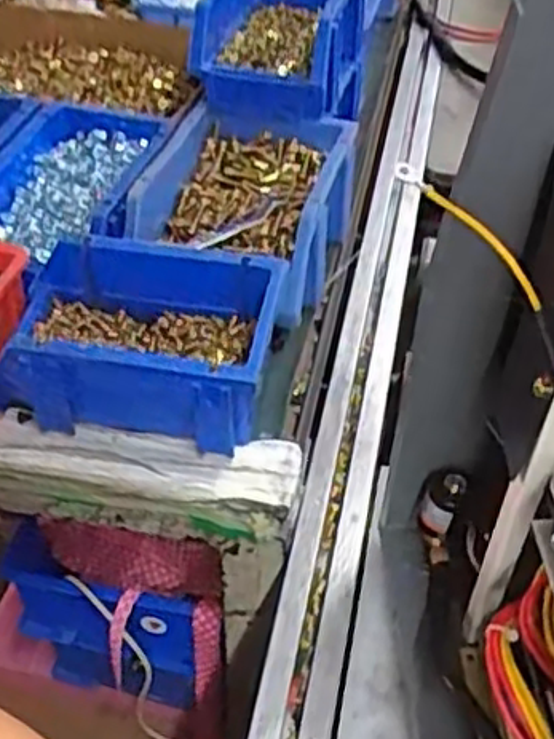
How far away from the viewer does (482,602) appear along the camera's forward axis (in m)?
0.44

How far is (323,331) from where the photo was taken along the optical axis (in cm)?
62.7

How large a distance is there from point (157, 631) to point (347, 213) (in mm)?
347

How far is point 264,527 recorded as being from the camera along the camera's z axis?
0.50 meters

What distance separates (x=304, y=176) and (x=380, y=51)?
0.38 meters

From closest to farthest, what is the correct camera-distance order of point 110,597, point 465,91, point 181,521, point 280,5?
point 181,521
point 110,597
point 280,5
point 465,91

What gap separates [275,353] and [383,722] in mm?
252

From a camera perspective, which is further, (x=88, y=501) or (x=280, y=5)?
(x=280, y=5)

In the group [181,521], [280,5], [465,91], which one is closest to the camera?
[181,521]

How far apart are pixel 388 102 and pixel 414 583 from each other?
575 millimetres

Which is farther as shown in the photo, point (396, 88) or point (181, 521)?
point (396, 88)

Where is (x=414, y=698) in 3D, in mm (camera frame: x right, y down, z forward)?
(69, 167, 437)

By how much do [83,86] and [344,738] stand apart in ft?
1.92

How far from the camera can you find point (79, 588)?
0.66 meters

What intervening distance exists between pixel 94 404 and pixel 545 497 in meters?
0.27

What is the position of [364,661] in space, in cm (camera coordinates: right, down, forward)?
(4.6, 15.4, 45.6)

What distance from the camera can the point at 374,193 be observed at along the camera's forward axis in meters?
0.84

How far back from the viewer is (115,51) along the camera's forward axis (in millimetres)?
809

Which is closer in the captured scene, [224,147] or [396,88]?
[224,147]

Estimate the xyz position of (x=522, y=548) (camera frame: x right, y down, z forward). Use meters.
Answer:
(0.110, 0.081, 0.394)

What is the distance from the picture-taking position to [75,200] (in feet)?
2.14

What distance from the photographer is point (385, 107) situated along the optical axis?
0.92 meters

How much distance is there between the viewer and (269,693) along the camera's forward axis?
0.44m
